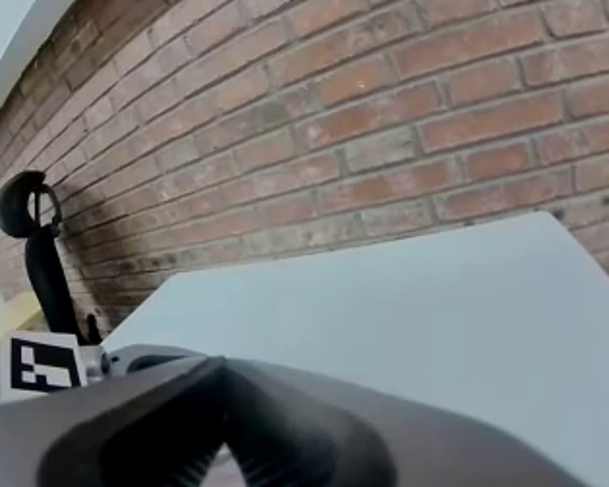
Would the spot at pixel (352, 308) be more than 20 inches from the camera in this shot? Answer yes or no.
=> No.
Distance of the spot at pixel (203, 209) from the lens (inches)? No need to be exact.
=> Around 23 inches.
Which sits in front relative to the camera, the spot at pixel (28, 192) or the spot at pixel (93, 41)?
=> The spot at pixel (93, 41).
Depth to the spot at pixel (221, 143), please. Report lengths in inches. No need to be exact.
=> Around 20 inches.
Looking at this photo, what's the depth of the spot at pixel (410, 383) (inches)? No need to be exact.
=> Around 11 inches.
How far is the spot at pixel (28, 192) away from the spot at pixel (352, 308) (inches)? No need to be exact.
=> Around 30 inches.
